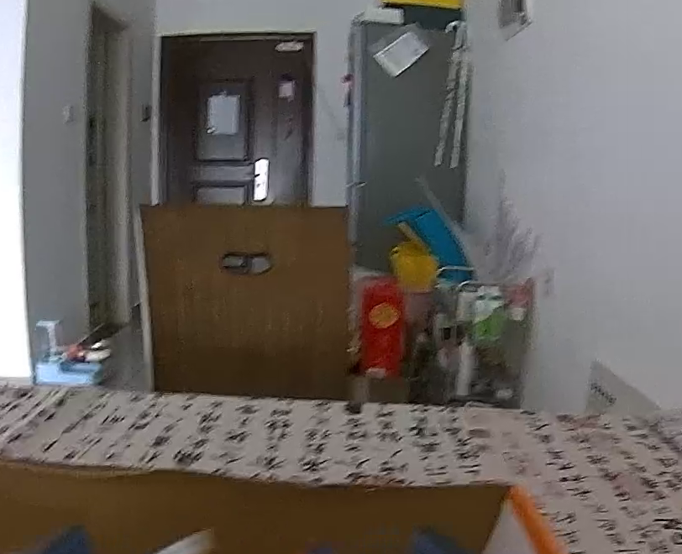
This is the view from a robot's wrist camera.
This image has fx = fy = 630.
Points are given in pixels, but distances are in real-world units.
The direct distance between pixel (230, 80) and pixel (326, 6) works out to 0.9 metres.
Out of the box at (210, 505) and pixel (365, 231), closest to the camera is the box at (210, 505).
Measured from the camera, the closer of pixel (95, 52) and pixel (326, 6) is pixel (95, 52).
